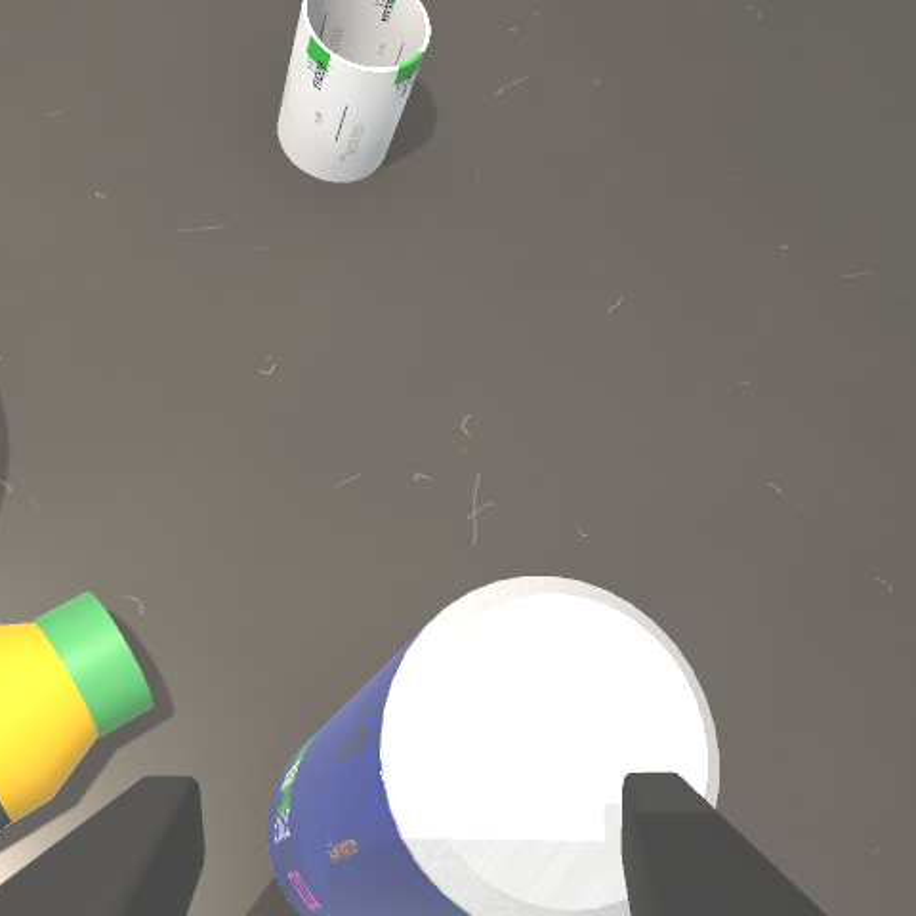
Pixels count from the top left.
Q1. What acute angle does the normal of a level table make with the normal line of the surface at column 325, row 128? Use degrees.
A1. 89

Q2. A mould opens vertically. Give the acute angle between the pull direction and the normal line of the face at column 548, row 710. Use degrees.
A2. 0

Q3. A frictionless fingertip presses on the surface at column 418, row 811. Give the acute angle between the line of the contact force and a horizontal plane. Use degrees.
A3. 46

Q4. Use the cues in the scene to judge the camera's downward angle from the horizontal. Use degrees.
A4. 63

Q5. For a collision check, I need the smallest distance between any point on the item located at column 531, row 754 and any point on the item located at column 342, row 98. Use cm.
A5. 15.9

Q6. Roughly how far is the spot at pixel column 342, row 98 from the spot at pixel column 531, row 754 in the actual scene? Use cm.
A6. 21.1

